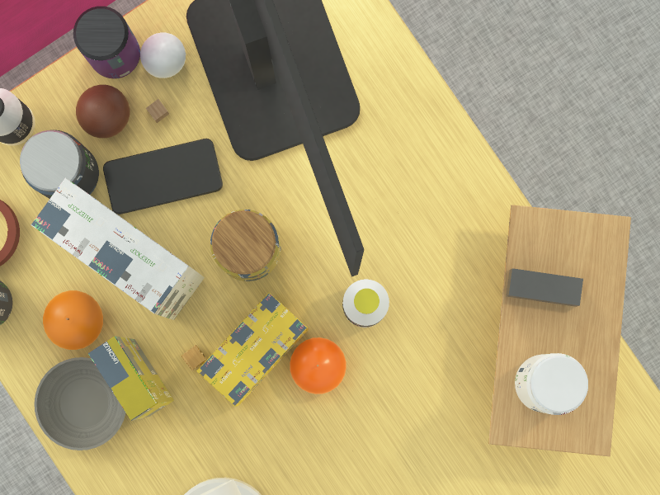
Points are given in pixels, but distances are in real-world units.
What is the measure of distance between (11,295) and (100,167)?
7.67 inches

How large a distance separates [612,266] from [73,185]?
24.97 inches

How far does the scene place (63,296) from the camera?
1860mm

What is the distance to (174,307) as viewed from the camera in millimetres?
1831

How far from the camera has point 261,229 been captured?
1.82 metres

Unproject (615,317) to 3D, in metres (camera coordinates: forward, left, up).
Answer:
(1.798, -0.337, -0.082)

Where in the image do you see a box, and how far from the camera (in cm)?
(252,350), 183.3 cm

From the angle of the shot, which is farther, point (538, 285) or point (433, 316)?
point (433, 316)

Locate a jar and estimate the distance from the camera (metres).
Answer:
(551, 384), 1.658 metres

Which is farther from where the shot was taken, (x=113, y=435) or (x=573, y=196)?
(x=573, y=196)

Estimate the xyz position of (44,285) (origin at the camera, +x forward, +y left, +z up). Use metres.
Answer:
(1.916, 0.359, -0.047)

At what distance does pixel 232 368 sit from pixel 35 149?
1.144 feet

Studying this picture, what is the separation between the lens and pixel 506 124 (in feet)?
8.93

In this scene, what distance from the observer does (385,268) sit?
191.7 cm

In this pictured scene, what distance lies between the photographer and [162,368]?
190.7cm

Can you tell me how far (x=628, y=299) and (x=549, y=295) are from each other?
96.4 cm

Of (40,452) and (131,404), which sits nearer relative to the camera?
(131,404)

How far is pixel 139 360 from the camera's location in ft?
5.97

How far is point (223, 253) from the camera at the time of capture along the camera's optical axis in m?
1.82
